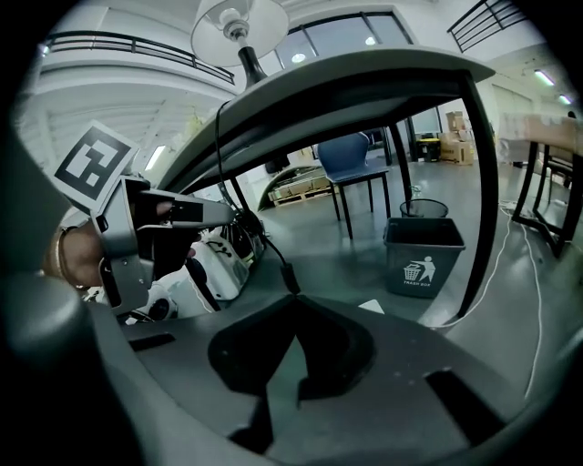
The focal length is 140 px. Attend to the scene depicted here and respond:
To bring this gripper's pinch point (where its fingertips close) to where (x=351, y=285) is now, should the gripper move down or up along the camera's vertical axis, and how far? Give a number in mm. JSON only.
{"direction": "down", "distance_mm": 229}

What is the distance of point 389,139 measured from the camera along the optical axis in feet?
8.224

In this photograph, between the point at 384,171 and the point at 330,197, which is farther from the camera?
the point at 330,197

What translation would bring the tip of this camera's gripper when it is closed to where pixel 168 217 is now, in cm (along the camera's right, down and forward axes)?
(-10.7, -6.2, -0.8)

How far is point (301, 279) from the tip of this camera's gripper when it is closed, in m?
0.707

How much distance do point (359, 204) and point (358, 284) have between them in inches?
41.19

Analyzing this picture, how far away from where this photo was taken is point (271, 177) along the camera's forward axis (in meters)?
3.191

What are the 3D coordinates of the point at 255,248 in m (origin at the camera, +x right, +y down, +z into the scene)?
(-0.315, 0.165, 1.079)

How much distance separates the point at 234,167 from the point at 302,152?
2563mm

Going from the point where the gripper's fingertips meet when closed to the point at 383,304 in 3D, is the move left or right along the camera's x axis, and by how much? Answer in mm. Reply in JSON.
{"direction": "right", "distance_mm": 372}

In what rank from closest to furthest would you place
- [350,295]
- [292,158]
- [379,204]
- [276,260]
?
1. [350,295]
2. [276,260]
3. [379,204]
4. [292,158]

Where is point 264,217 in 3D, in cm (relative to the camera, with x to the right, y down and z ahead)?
(-48.9, -17.1, 221.1)

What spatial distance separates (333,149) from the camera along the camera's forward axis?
3.320 ft

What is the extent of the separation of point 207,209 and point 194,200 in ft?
0.059

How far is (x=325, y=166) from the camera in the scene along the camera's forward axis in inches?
42.61

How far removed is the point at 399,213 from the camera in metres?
0.991

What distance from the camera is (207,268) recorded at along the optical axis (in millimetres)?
710

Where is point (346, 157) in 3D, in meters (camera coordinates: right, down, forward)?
(0.428, -0.575, 1.030)

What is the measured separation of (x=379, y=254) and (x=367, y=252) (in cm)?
7.1

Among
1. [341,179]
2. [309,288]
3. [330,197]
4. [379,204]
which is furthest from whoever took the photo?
[330,197]

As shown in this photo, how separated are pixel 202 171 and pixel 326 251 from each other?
2.686ft

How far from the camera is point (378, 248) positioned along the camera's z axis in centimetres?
76.2

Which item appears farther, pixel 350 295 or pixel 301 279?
pixel 301 279

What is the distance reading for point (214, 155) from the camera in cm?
29.0

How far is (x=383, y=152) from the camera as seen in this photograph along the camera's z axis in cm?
271.3

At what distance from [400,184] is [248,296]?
6.947 feet
